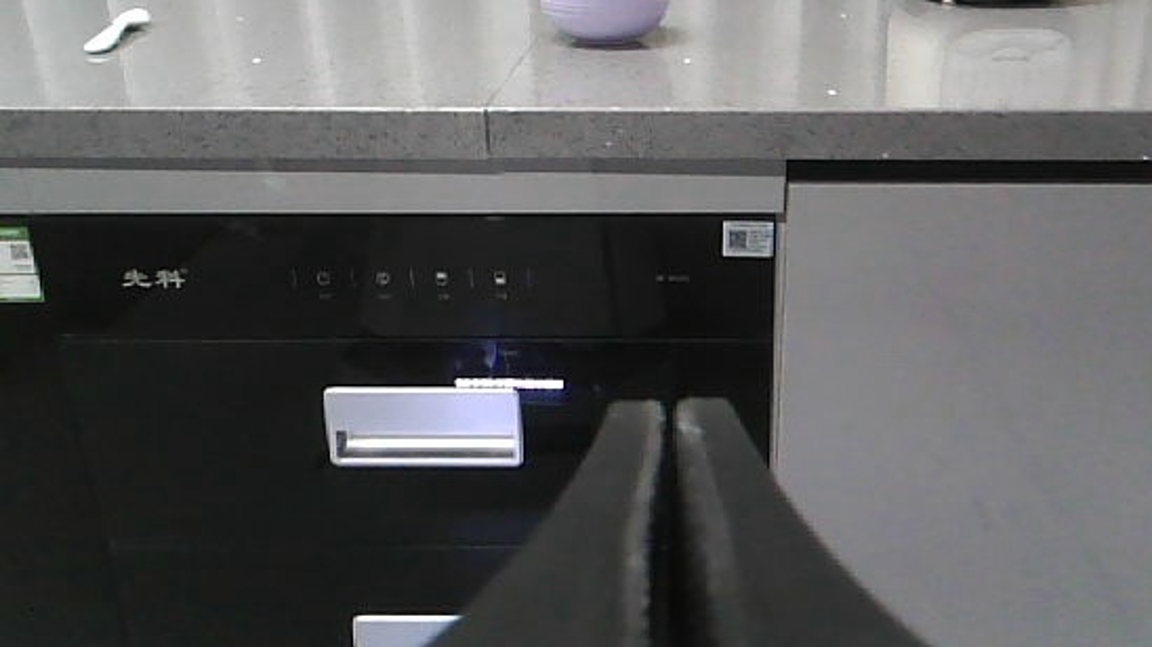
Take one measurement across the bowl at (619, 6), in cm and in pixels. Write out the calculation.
Real span ~ 11.4 cm
Edges: (543, 6), (667, 6)
Apparent span = 667 - 543 = 124 px
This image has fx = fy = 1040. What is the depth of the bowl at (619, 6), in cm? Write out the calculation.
Depth = focal length * real span / apparent span = 1040 * 11.4 / 124 = 95.6 cm
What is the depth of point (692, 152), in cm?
77.7
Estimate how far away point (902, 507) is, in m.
0.901
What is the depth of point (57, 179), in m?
0.804
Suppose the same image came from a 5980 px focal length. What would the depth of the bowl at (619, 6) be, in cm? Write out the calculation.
Depth = focal length * real span / apparent span = 5980 * 11.4 / 124 = 549.8 cm
